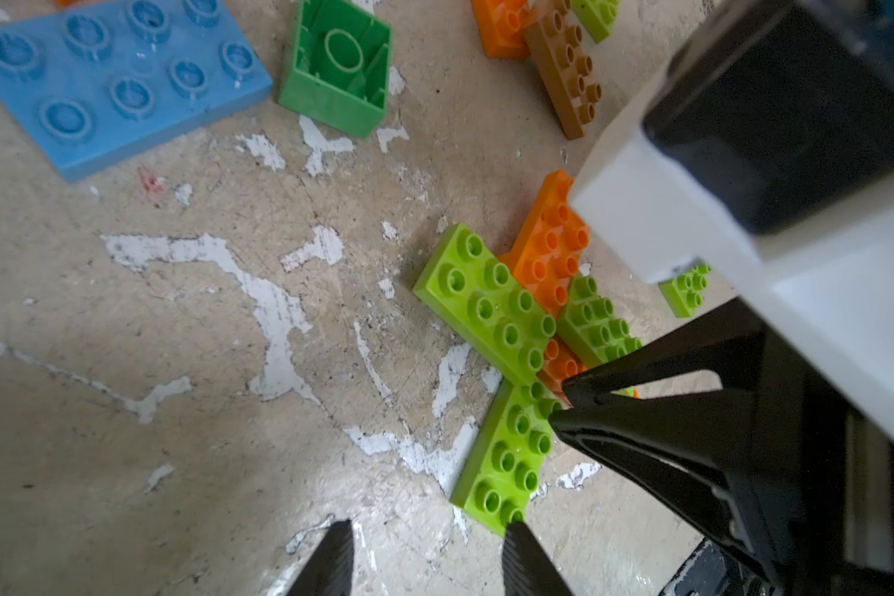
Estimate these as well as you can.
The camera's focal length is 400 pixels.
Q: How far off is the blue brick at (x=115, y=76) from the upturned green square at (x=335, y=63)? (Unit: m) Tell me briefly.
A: About 0.060 m, straight-line.
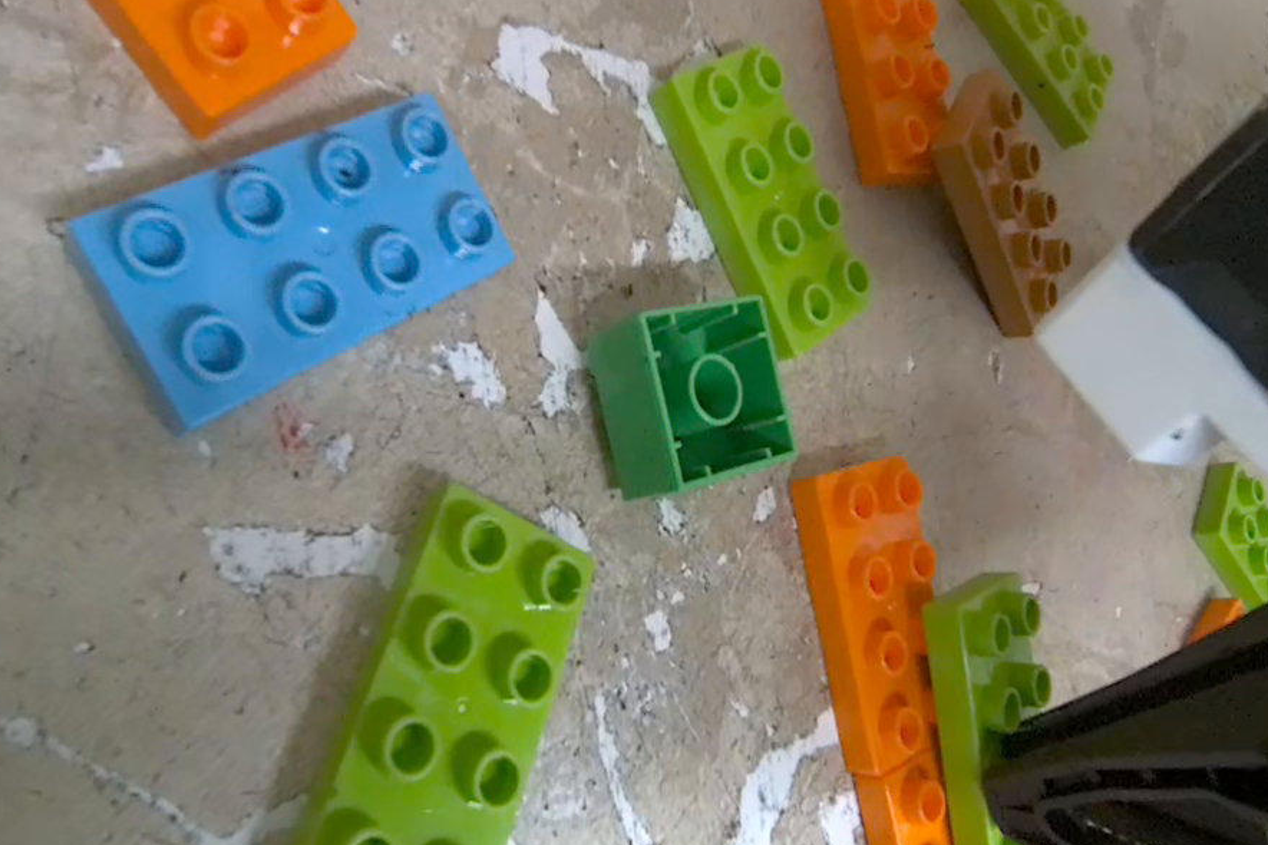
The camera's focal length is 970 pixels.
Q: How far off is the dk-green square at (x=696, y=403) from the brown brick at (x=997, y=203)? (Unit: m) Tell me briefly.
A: About 0.123 m, straight-line.
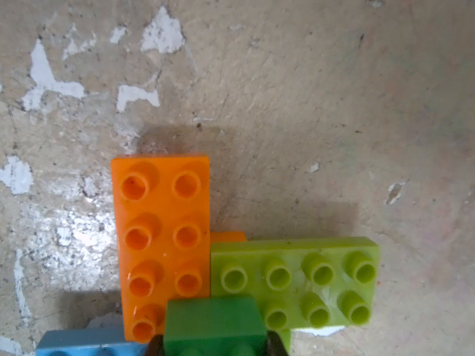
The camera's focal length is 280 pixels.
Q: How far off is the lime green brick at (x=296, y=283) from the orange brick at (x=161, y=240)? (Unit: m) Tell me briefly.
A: About 0.052 m, straight-line.
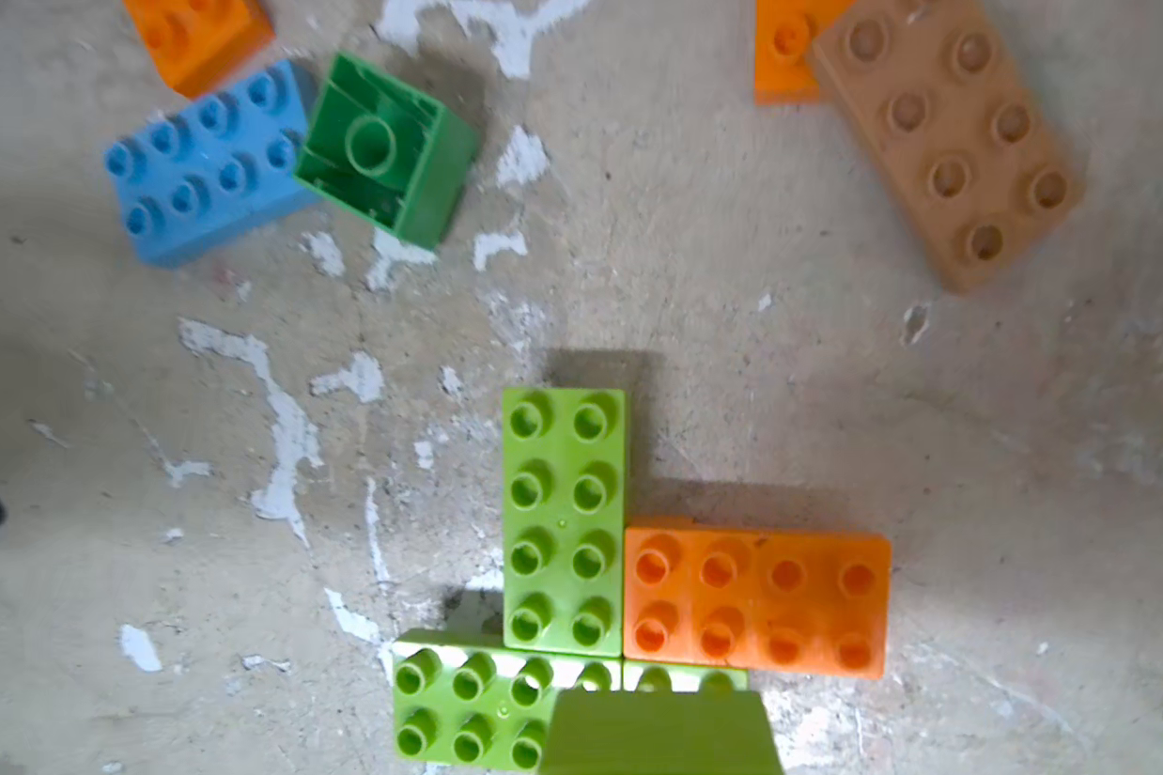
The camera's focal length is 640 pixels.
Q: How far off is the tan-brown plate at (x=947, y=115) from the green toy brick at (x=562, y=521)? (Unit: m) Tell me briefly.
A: About 0.123 m, straight-line.
